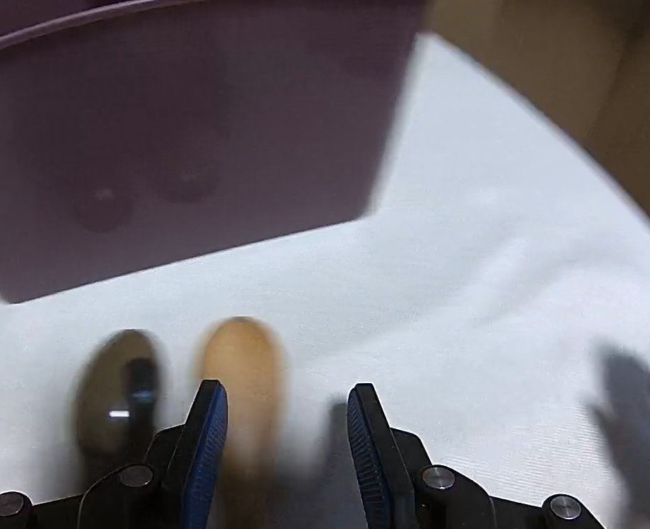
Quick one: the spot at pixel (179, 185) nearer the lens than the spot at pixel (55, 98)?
Nope

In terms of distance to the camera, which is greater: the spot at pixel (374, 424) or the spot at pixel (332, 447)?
The spot at pixel (332, 447)

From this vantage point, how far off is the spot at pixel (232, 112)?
11.8 cm

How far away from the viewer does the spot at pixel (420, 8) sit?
11.4 cm

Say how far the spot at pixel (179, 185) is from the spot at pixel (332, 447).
9.5 cm

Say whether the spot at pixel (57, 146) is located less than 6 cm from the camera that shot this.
Nope

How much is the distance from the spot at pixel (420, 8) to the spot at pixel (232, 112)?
6.6 cm

